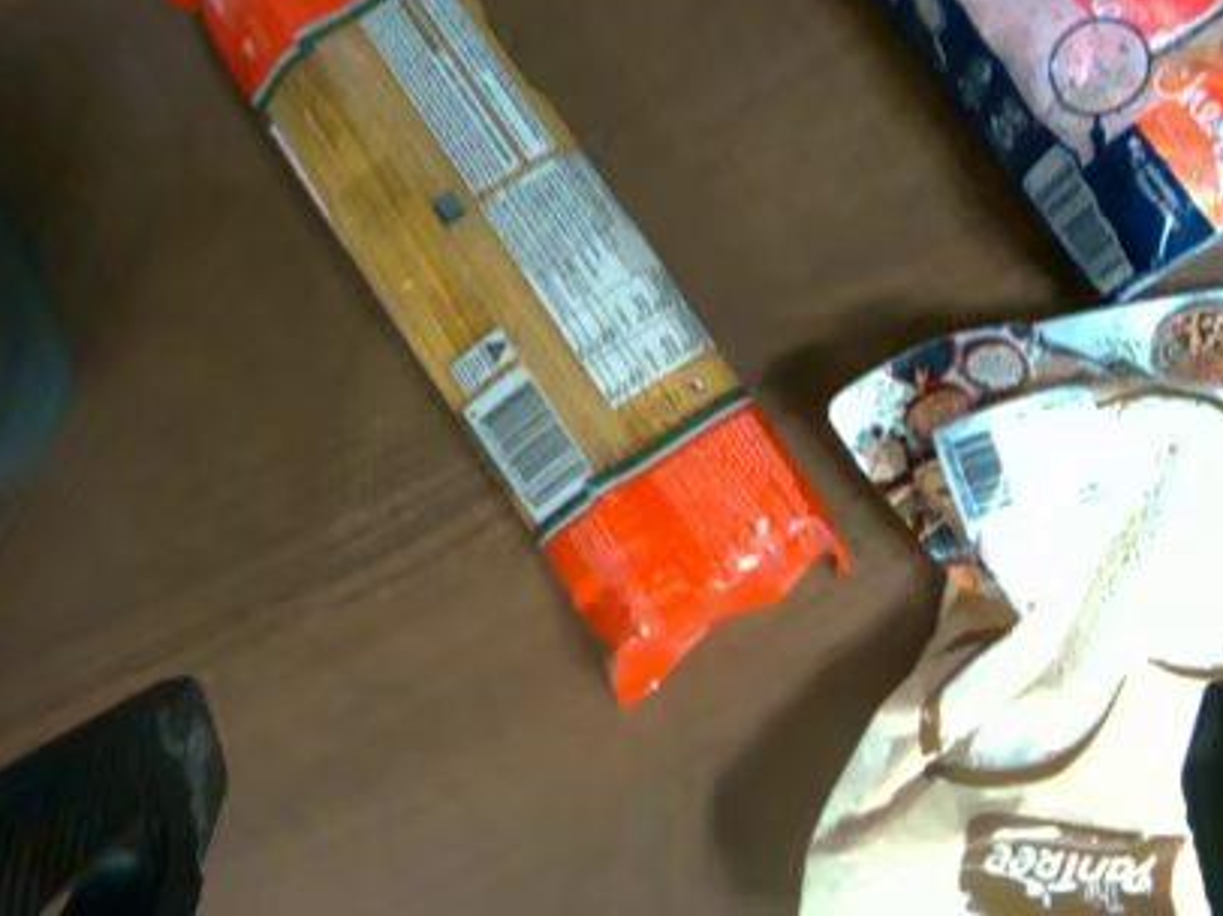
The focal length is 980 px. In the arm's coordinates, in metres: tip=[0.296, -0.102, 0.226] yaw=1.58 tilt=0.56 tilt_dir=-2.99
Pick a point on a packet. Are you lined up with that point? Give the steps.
Packet: at (528, 296)
Where the gripper would land: (764, 572)
Gap right in the picture ~ -0.075 m
Gap up in the picture ~ 0.086 m
Picture right, in the arm's axes = (cos(yaw), sin(yaw)) = (cos(1.58), sin(1.58)) = (-0.009, 1.000)
Picture up, in the arm's axes = (-sin(yaw), cos(yaw)) = (-1.000, -0.009)
Move = gap right * picture right + gap up * picture up = -0.075 * (-0.009, 1.000) + 0.086 * (-1.000, -0.009) = (-0.085, -0.076) m
New position = tip + move = (0.296, -0.102) + (-0.085, -0.076) = (0.211, -0.178) m
Length of the move = sqrt((-0.085)**2 + (-0.076)**2) = 0.114 m
Lined up (within 0.02 m)? 0.114 >= 0.02, so no
